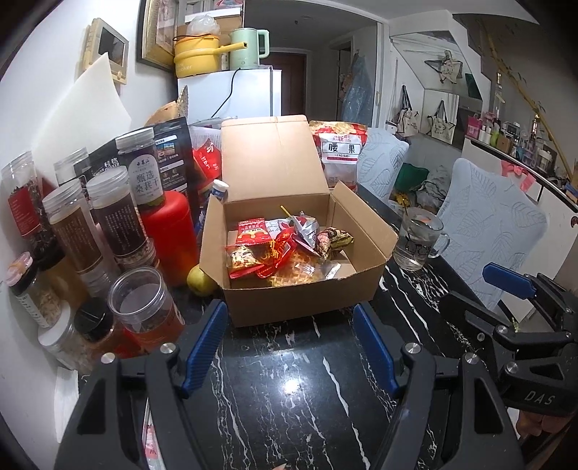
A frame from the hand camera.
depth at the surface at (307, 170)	484 millimetres
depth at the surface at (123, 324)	202 millimetres
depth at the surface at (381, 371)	73 millimetres
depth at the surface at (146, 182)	249 millimetres
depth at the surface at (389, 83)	1493 millimetres
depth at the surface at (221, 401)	217 millimetres
